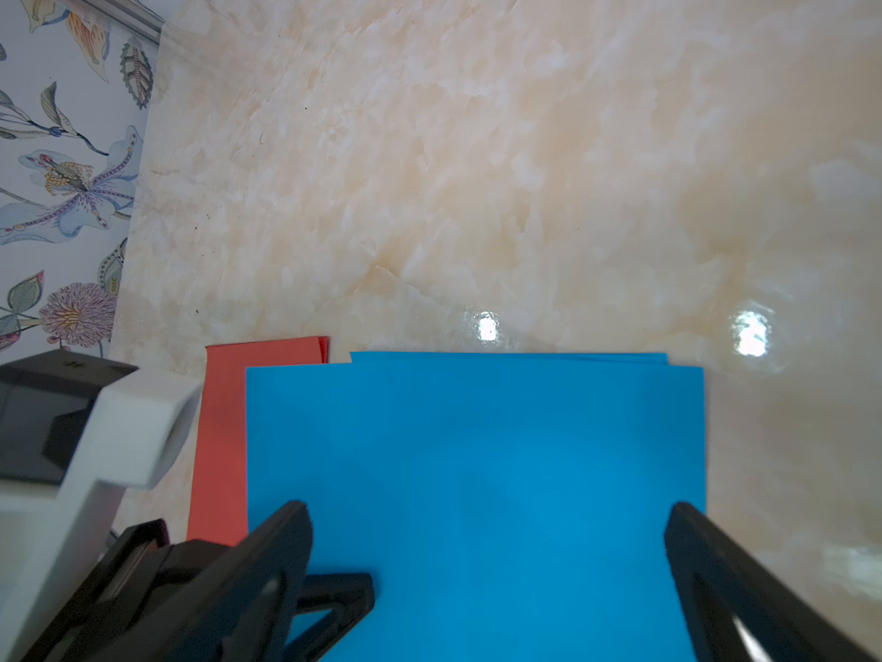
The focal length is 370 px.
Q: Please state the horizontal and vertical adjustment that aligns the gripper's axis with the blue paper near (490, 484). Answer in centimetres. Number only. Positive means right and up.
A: -0.1, -4.6
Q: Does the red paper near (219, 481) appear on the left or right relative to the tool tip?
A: left
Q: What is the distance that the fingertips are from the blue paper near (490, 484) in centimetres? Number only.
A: 7.2
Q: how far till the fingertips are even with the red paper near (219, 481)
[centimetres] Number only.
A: 17.1
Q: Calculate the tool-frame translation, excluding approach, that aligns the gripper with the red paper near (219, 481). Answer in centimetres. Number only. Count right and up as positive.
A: -24.3, -17.8
